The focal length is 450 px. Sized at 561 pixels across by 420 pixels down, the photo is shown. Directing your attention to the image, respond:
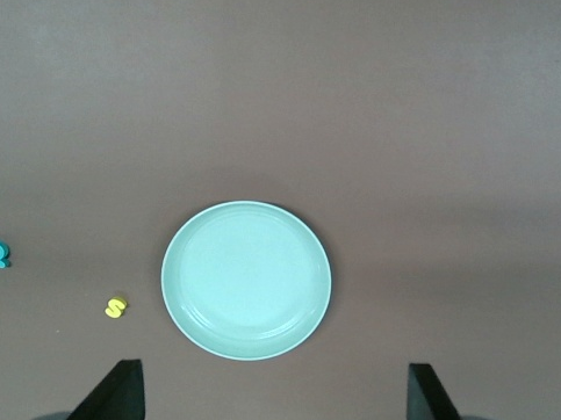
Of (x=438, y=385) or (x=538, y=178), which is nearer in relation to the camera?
(x=438, y=385)

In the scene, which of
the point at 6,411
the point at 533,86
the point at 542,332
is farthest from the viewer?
the point at 6,411

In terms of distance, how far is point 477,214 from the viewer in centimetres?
51.7

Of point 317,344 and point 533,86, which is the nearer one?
point 533,86

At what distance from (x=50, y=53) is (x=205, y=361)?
15.91 inches

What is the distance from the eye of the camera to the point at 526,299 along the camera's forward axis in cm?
53.6

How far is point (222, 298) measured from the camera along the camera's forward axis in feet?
1.820

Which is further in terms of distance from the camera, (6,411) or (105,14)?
(6,411)

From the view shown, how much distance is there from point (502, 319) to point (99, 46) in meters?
0.572

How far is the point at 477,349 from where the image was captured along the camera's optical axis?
55.4 centimetres

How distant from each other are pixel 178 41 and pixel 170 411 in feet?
1.520

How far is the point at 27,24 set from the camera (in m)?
0.500

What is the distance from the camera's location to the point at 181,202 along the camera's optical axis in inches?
21.05

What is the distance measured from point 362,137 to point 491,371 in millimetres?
346

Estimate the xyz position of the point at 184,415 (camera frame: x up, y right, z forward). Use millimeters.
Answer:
(-273, -127, 601)

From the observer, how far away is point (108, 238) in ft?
1.807

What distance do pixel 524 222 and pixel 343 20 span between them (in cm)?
31.5

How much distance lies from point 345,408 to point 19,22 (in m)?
0.598

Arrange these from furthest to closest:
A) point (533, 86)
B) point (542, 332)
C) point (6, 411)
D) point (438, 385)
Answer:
point (6, 411) > point (542, 332) > point (533, 86) > point (438, 385)

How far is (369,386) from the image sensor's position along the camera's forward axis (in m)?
0.576

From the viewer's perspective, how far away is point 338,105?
499 mm

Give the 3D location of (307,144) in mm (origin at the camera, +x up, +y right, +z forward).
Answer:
(74, 31, 511)

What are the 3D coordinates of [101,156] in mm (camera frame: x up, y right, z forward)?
(62, -204, 528)
